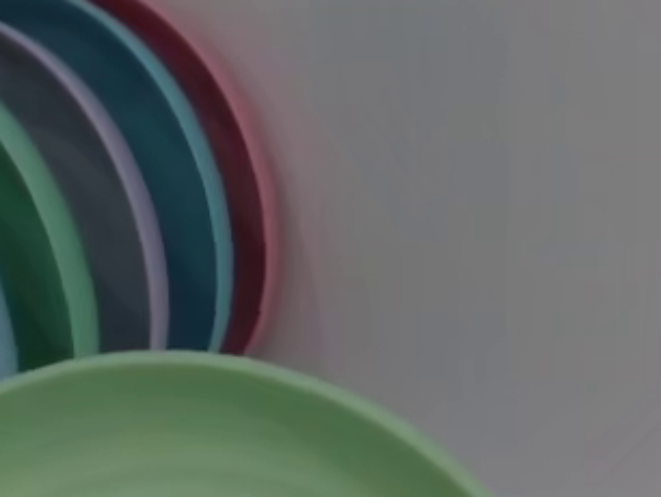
Q1. Guess how far pixel [407, 93] is from the lens. (Unit: centimeters)
A1. 45.6

Q2. Tell me the distance between the camera and pixel [487, 428]. (Unit: centimeters)
A2. 49.1

Q3. Camera distance of pixel [232, 113]? (Unit: centimeters)
A3. 48.0

